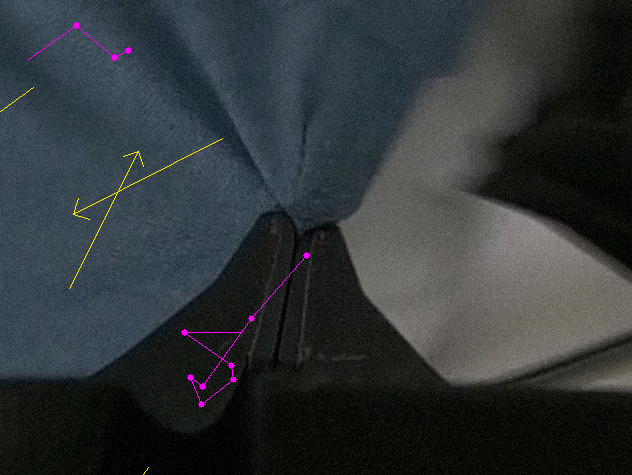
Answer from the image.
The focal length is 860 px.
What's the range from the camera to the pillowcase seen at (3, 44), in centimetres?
around 31.0 cm
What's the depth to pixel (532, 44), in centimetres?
around 31.8 cm
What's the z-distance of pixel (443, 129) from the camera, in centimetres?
around 34.3 cm
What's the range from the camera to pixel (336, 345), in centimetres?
around 9.0 cm
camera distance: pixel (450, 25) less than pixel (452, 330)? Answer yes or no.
yes
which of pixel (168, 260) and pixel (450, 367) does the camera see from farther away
pixel (450, 367)
